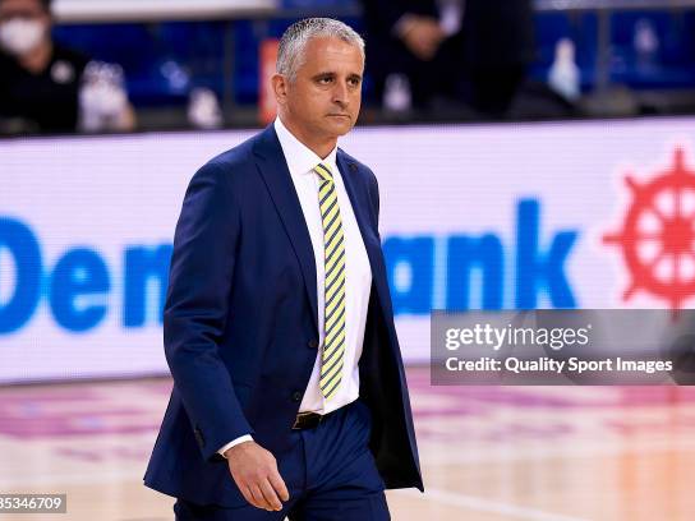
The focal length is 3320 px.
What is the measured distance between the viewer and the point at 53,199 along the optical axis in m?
16.1

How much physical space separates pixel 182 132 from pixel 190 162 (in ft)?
0.53

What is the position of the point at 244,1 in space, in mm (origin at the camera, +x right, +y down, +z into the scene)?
(-770, -1937, 24863)

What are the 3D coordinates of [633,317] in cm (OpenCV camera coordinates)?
(139, 28, 1612)

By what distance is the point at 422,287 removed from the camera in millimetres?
16077

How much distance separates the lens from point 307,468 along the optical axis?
7.23m

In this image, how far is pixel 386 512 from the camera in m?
7.49

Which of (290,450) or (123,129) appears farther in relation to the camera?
(123,129)

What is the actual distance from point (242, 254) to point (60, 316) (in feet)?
29.1

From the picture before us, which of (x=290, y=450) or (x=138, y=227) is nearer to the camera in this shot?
(x=290, y=450)

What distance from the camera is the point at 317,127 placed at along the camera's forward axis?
7.20 meters

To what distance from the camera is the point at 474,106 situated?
19341mm

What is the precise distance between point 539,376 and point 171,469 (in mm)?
8624

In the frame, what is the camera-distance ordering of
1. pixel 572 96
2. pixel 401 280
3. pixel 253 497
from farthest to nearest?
pixel 572 96, pixel 401 280, pixel 253 497

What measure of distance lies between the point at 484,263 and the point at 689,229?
1.01 m

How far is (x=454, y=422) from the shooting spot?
15826 mm

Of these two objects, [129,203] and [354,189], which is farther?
[129,203]

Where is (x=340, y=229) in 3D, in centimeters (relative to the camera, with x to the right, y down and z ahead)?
(-2, -7, 735)

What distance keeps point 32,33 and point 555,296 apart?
184 inches

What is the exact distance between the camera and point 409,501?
12.9 m

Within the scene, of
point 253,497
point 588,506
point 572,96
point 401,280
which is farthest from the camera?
point 572,96

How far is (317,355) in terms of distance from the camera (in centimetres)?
725

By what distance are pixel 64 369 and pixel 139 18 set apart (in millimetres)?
9047
